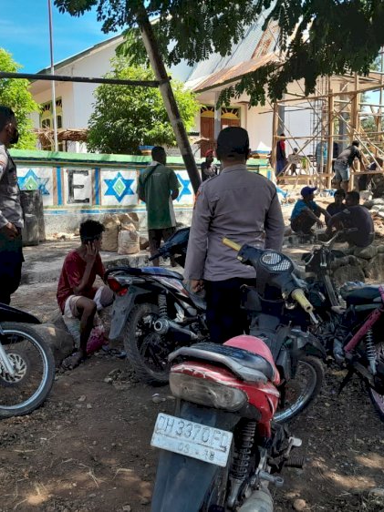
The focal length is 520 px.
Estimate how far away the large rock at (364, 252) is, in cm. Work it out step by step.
Edge pixels: (352, 253), (377, 250)
Actual span ~ 33.8 cm
Apparent span = sqrt((377 - 352)**2 + (253 - 250)**2) = 25 px
Depth = focal length * actual span / apparent span = 520 * 33.8 / 25 = 703.0 cm
